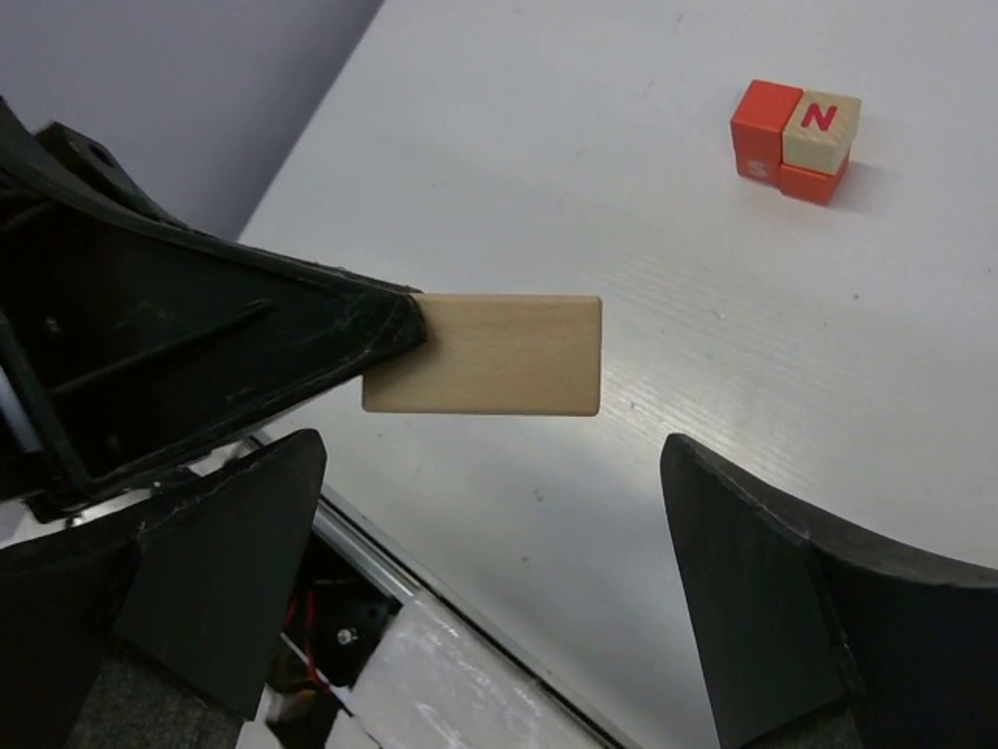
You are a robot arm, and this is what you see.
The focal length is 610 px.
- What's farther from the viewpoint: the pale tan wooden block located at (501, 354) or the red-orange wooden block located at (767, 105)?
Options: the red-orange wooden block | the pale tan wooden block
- the red-orange wooden block
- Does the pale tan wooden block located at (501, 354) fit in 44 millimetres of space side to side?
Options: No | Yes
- Yes
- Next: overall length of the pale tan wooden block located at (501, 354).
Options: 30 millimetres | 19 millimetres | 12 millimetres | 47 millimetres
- 47 millimetres
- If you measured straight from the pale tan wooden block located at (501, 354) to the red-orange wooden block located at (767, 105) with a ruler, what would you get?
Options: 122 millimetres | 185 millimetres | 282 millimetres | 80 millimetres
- 282 millimetres
